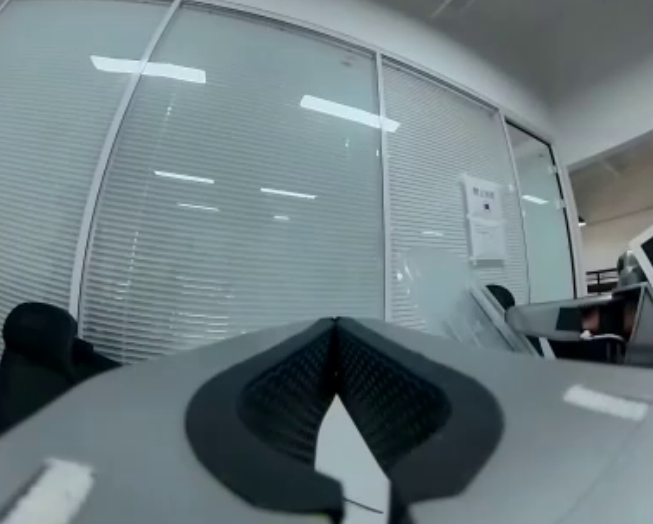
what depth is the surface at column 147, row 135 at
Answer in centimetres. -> About 76.7 cm.
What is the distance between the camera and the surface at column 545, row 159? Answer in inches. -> Somewhere near 73.7 in.
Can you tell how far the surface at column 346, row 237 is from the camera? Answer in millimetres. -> 1017 mm or so.
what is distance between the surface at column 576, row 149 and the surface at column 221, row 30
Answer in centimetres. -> approx 322.9 cm
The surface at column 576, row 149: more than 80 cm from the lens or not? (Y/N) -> Y.
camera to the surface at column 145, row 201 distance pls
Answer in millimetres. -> I'd say 772 mm.
